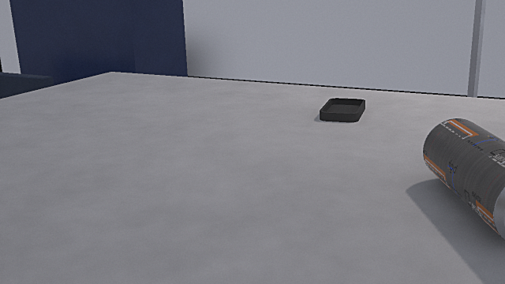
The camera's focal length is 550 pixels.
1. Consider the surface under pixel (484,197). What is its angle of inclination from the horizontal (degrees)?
82
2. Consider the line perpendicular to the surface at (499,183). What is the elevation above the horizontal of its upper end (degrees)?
37
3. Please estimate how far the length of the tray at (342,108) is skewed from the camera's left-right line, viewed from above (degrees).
71
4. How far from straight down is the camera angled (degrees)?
73
